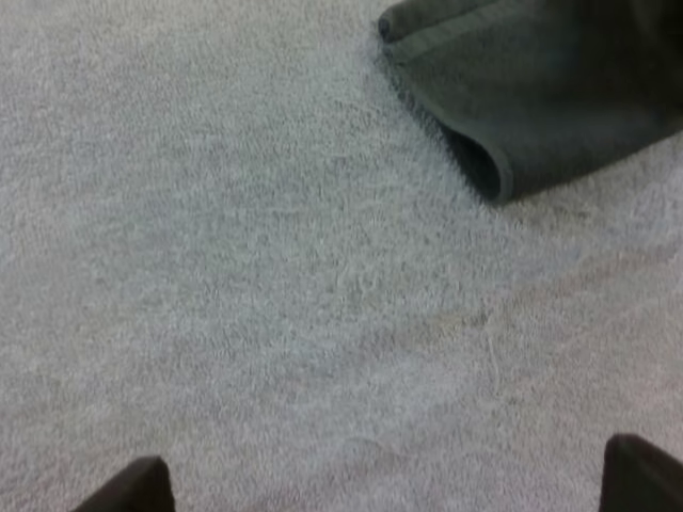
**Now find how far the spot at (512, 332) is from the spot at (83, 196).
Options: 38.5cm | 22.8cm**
22.8cm

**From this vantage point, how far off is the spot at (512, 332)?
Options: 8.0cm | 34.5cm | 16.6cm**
34.5cm

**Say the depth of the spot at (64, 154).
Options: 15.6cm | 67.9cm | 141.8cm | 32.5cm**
32.5cm

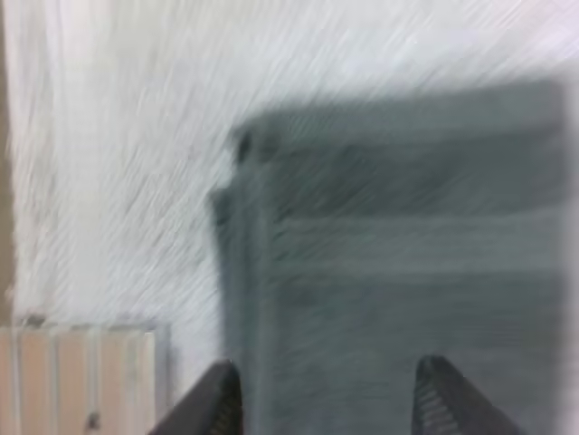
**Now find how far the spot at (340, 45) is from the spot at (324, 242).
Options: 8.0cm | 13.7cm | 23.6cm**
8.0cm

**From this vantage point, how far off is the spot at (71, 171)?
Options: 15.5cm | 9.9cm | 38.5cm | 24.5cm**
24.5cm

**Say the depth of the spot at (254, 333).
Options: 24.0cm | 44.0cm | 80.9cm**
24.0cm

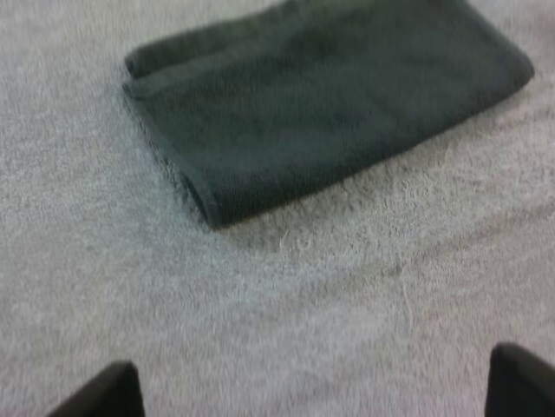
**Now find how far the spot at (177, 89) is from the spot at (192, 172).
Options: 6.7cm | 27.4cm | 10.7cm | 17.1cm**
6.7cm

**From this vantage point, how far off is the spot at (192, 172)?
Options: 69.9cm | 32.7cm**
32.7cm

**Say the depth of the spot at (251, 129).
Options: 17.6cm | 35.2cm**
35.2cm

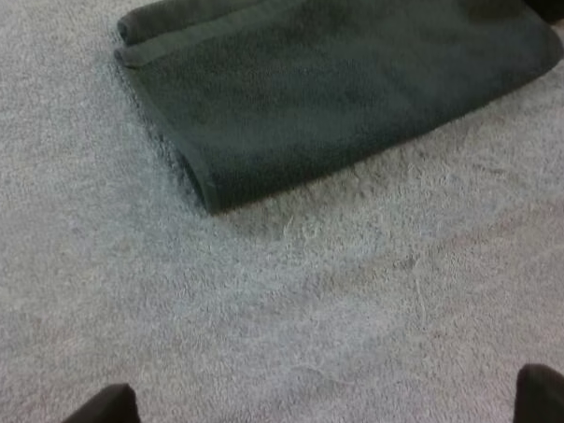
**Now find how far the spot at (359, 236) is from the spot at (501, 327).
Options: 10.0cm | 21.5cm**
10.0cm

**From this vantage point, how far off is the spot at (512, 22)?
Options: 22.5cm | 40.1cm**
40.1cm

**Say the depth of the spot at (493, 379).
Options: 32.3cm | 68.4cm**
32.3cm

